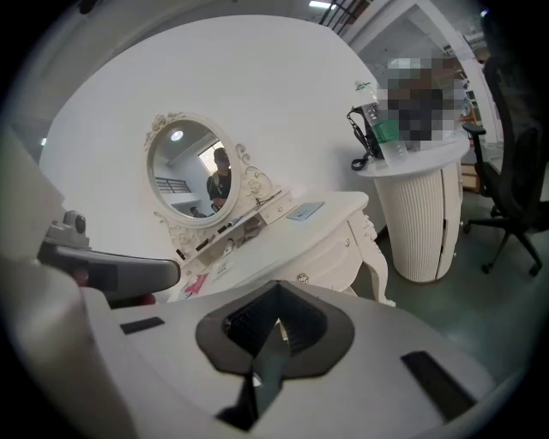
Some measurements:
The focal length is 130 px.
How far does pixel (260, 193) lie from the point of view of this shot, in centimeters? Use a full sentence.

Pixel (260, 193) is at a depth of 64.0 cm.

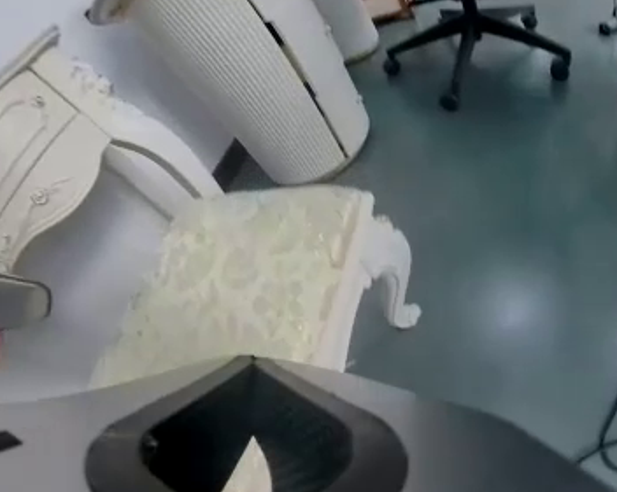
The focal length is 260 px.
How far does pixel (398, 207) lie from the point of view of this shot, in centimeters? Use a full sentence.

Pixel (398, 207) is at a depth of 69.0 cm.

